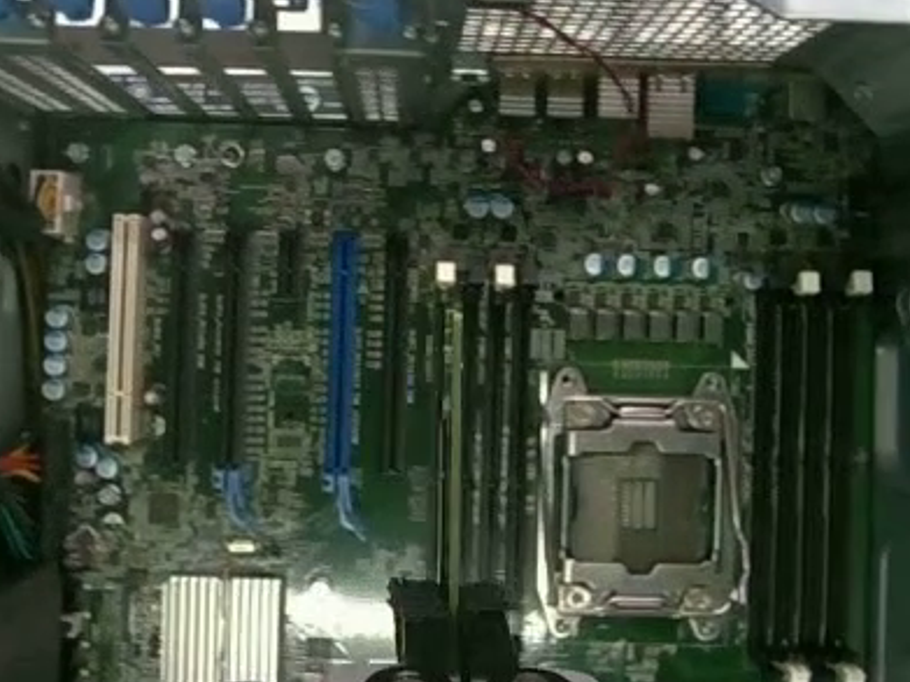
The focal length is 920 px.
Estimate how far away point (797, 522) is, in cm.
35.2
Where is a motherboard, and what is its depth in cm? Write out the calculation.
Position in the image: (543, 359)
Edges: (46, 410), (866, 405)
Size in pixels = sqrt((866 - 46)**2 + (410 - 405)**2) = 820 px
True size ~ 31.8 cm
Depth = focal length * true size / size in pixels = 920 * 31.8 / 820 = 35.7 cm
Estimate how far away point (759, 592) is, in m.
0.351
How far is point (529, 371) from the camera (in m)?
0.354
